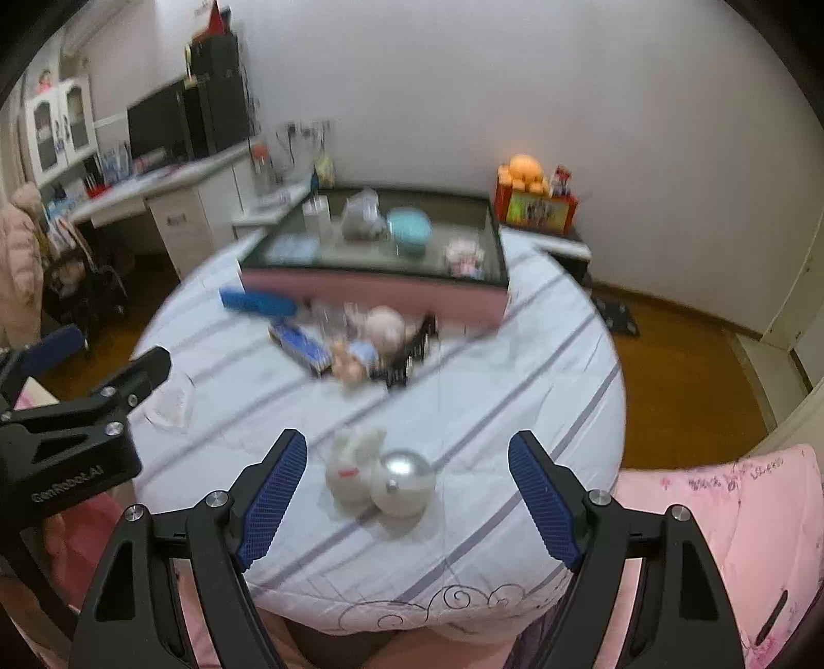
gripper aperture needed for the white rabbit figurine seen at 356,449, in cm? approx. 2.7 centimetres
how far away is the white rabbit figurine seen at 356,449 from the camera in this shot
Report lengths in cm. approx. 18.3 centimetres
